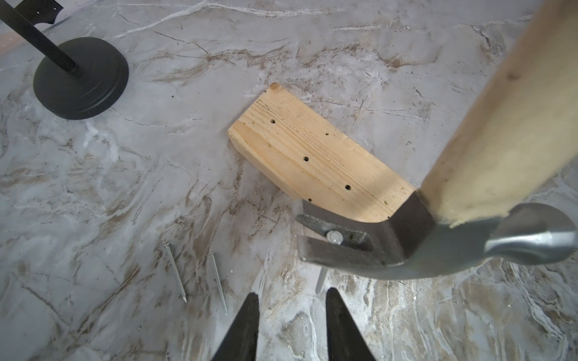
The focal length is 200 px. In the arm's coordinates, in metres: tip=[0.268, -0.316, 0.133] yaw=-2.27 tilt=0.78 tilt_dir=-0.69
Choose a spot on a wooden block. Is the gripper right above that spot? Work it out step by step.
Wooden block: at (322, 168)
Where the gripper would land: (286, 278)
Error right in the image ≈ 0.035 m
Error up in the image ≈ 0.096 m
Image right, in the arm's axes = (cos(yaw), sin(yaw)) = (cos(-2.27), sin(-2.27)) = (-0.644, -0.765)
Image up, in the arm's axes = (-sin(yaw), cos(yaw)) = (0.765, -0.644)
Move = error right * image right + error up * image up = 0.035 * (-0.644, -0.765) + 0.096 * (0.765, -0.644) = (0.051, -0.089) m
New position = tip + move = (0.268, -0.316) + (0.051, -0.089) = (0.319, -0.405) m
Length of the move = sqrt(0.051^2 + (-0.089)^2) = 0.103 m
Lined up (within 0.02 m)? 0.103 >= 0.02, so no
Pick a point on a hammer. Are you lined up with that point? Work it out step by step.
Hammer: at (462, 221)
Where the gripper would land: (286, 278)
Error right in the image ≈ 0.067 m
Error up in the image ≈ 0.030 m
Image right, in the arm's axes = (cos(yaw), sin(yaw)) = (cos(-2.27), sin(-2.27)) = (-0.644, -0.765)
Image up, in the arm's axes = (-sin(yaw), cos(yaw)) = (0.765, -0.644)
Move = error right * image right + error up * image up = 0.067 * (-0.644, -0.765) + 0.030 * (0.765, -0.644) = (-0.020, -0.071) m
New position = tip + move = (0.268, -0.316) + (-0.020, -0.071) = (0.248, -0.387) m
Length of the move = sqrt((-0.020)^2 + (-0.071)^2) = 0.074 m
Lined up (within 0.02 m)? 0.074 >= 0.02, so no
